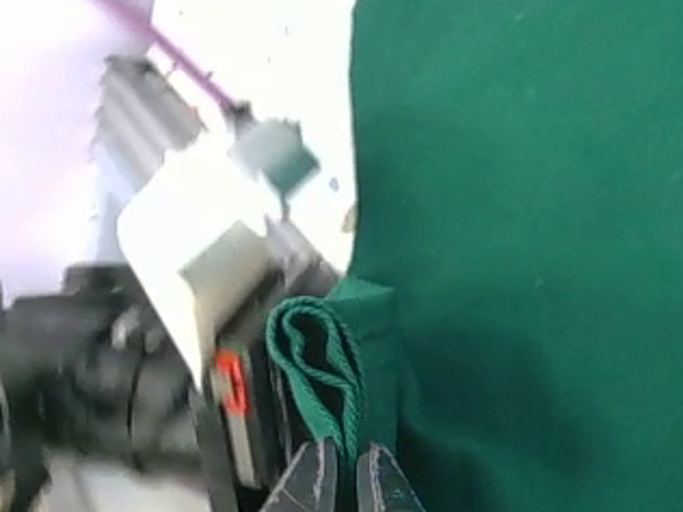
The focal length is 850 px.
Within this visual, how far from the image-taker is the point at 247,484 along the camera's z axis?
26.9 cm

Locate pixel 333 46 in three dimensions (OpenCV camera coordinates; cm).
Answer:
(-0.4, -11.2, 47.9)

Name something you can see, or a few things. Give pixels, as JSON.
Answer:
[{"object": "cloth", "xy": [336, 370]}]

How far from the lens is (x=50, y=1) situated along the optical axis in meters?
0.67

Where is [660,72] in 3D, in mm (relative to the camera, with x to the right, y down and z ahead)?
(95, -54, 258)

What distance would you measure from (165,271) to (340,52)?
10.39 inches

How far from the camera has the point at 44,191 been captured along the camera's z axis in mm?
760

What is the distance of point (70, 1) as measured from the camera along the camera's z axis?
2.223 feet

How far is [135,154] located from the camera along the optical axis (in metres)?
0.69

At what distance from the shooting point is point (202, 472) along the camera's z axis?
0.28 meters

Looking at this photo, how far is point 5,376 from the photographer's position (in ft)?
0.89

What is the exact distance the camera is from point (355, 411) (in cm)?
14.6
